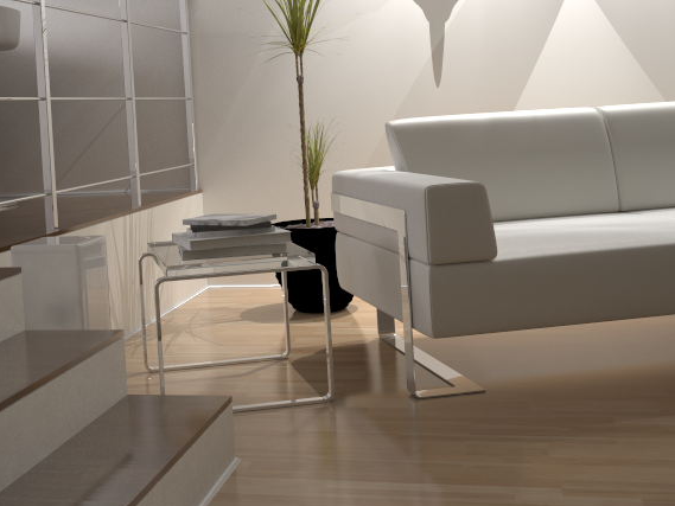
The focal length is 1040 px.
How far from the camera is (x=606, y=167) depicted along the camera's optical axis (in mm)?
3453

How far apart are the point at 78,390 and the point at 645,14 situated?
3.06m

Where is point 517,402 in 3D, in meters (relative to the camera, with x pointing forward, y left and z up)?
(2.79, -0.46, -0.38)

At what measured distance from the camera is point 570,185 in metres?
3.42

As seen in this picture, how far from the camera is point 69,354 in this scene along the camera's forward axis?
217 cm

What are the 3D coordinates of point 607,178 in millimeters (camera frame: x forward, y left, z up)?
(3451, -871, 248)

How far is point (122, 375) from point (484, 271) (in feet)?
3.11

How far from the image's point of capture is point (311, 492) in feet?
7.25

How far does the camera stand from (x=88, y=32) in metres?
4.69

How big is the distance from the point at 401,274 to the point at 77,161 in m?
2.43

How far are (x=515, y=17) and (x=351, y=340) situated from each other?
5.48ft

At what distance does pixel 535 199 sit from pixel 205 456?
1614mm

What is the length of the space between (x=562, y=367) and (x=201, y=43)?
2.33 metres

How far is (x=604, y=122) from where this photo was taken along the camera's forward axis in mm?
3504

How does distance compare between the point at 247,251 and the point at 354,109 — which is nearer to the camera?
the point at 247,251

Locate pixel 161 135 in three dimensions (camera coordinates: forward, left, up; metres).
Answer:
(4.71, 0.81, 0.54)

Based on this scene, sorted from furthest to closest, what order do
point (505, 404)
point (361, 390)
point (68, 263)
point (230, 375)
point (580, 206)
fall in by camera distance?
point (580, 206) → point (230, 375) → point (361, 390) → point (505, 404) → point (68, 263)

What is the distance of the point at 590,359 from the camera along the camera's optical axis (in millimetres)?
3203

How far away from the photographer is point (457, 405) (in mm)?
2781

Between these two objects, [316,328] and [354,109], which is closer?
[316,328]

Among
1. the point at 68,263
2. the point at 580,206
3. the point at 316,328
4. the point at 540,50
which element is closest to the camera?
the point at 68,263

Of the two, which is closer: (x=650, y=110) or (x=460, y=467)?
(x=460, y=467)

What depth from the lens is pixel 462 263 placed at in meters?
2.70
